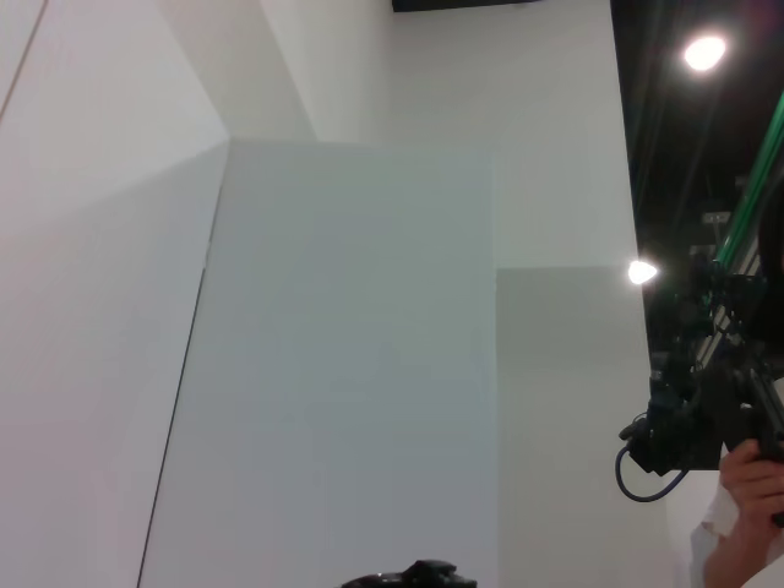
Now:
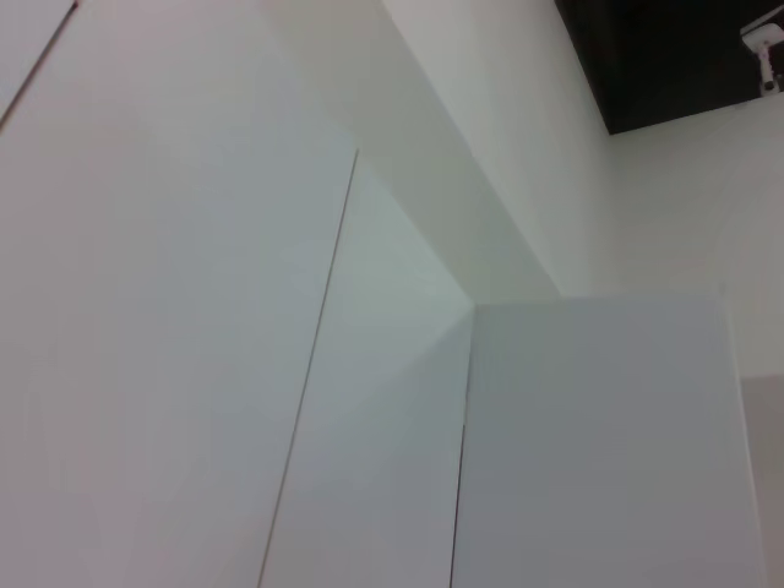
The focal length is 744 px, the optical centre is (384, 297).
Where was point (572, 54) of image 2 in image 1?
out of view
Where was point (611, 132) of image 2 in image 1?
[396, 9]
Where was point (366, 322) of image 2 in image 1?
[85, 110]
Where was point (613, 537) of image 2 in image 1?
[352, 390]
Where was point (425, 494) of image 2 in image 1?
[147, 334]
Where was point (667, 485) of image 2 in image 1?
[413, 341]
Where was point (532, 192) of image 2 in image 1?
[310, 39]
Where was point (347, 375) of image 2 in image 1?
[49, 168]
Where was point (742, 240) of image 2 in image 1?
[504, 138]
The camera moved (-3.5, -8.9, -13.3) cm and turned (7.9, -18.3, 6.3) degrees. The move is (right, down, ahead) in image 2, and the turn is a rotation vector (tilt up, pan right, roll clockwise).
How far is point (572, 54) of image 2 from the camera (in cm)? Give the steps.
Same point in image 1: out of view, so can't triangulate
Depth ≈ 249.8 cm
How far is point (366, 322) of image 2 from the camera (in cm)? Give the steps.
Same point in image 1: (85, 110)
Lens distortion: small
Without the rotation = (85, 110) rotated by (-7.9, 18.3, -6.3) degrees = (329, 244)
Parallax in y = 244 − 322 = -78 px
Pixels from centre = 244 − 297 = -53 px
Depth = (focal length × move down − pixels from centre × move ahead) ÷ parallax = (744 × (-8.9) − (-53) × (-13.3)) ÷ (-78) = (-6621.6 − 704.9) ÷ (-78) = -7326.5 ÷ (-78) = 93.9 cm
